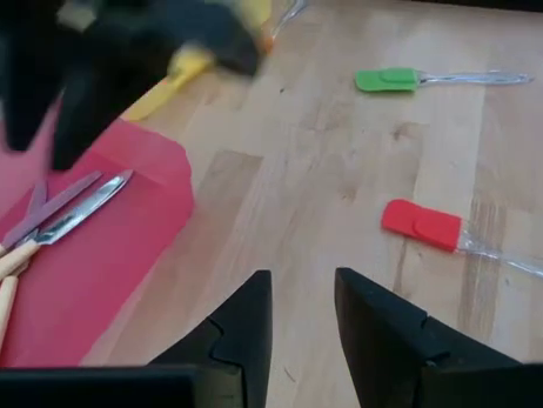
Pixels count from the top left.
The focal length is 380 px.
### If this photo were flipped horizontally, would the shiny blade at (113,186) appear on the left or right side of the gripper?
right

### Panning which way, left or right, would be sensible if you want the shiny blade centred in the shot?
left

